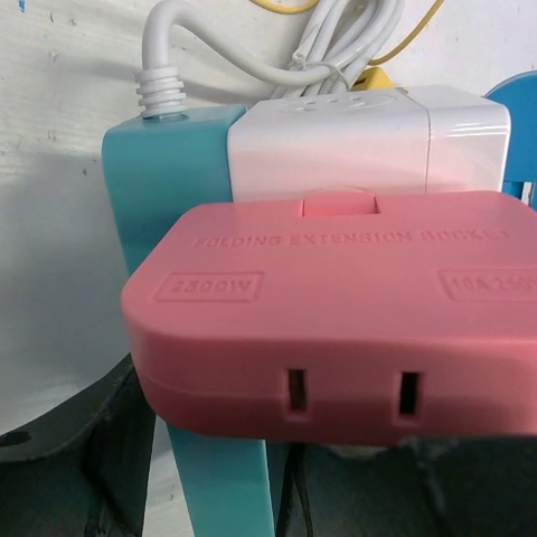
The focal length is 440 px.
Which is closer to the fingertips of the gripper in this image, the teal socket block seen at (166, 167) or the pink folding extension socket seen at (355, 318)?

the teal socket block

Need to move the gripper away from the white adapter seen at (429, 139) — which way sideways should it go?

left

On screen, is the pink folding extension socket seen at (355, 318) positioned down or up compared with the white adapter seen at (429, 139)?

down

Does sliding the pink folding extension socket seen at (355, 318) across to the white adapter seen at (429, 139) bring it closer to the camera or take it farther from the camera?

farther

